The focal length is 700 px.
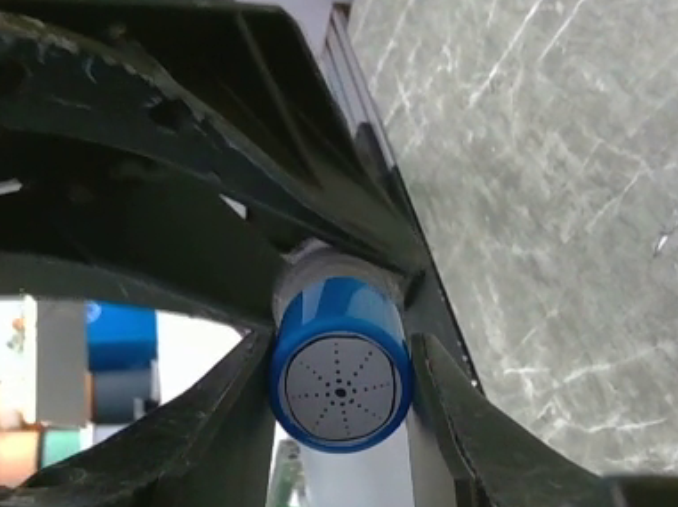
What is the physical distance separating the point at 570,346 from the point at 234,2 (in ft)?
0.858

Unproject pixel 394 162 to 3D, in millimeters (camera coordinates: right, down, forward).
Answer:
(49, -80, 615)

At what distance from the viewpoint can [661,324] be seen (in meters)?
0.296

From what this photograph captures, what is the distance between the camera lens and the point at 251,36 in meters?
0.181

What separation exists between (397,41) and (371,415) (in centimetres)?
55.2

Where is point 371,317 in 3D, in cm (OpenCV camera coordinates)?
(0.6, 1.2, 13.1)

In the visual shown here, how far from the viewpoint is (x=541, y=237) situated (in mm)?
387

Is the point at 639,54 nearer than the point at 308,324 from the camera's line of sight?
No

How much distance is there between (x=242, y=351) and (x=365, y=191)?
0.071m

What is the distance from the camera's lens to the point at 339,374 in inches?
4.72

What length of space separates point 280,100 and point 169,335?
2493 mm

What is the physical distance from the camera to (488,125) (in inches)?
17.57

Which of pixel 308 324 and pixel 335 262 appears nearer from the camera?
pixel 308 324

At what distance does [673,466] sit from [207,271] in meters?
0.218

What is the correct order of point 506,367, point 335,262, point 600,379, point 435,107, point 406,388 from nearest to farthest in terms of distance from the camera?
point 406,388
point 335,262
point 600,379
point 506,367
point 435,107

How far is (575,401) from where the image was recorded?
0.356 m

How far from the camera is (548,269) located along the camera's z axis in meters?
0.379

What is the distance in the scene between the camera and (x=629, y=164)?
12.42 inches

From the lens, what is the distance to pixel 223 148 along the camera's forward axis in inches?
5.94

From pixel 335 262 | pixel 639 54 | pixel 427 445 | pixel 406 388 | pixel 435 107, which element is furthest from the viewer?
pixel 435 107

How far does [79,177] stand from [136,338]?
2780 millimetres

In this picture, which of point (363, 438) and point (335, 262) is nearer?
point (363, 438)

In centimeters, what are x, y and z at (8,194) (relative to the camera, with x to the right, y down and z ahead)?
(-7.8, -1.4, 16.9)
